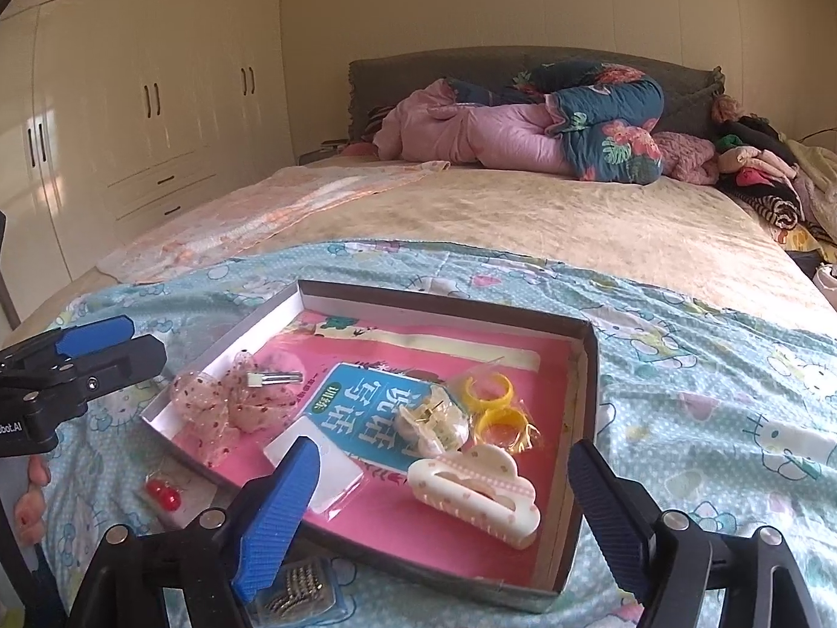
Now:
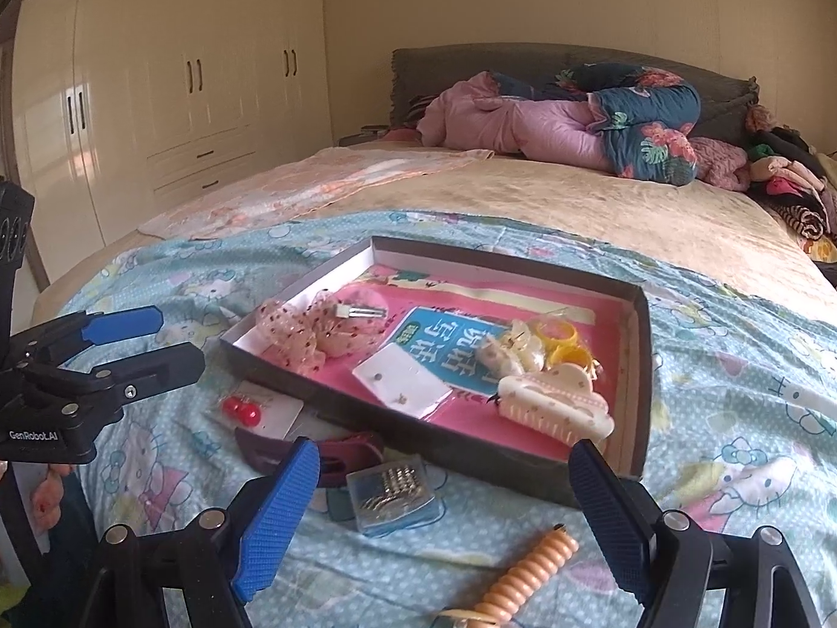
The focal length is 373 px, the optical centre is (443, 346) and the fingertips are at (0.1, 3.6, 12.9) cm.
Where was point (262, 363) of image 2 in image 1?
[175, 447]
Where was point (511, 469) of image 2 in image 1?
[417, 575]
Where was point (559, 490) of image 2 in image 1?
[474, 592]
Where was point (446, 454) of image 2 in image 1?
[353, 551]
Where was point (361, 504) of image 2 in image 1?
[265, 607]
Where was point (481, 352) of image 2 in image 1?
[399, 422]
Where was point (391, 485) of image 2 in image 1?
[293, 589]
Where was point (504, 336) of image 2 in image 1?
[421, 405]
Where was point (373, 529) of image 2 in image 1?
out of view
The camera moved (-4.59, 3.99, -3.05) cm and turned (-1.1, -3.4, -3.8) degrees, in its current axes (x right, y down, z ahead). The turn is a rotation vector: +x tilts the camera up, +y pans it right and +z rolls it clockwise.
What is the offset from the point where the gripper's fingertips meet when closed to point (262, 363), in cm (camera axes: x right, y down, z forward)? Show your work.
Same point in image 1: (175, 447)
Lens distortion: too large to triangulate
Depth ≈ 23.4 cm
Right of the camera ≈ -12.5 cm
Down from the camera ≈ 1.1 cm
Offset = (right, down, depth) − fingertips = (-12.5, 1.1, 23.4) − (0.1, 3.6, 12.9) = (-12.6, -2.5, 10.5) cm
Would the fingertips close on that exact spot? no
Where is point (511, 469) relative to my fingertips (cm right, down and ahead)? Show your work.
Same point in image 1: (417, 575)
Lens distortion: too large to triangulate
Depth ≈ 18.1 cm
Right of the camera ≈ 3.5 cm
Down from the camera ≈ 6.3 cm
Offset = (right, down, depth) − fingertips = (3.5, 6.3, 18.1) − (0.1, 3.6, 12.9) = (3.4, 2.7, 5.2) cm
Would the fingertips close on that exact spot? no
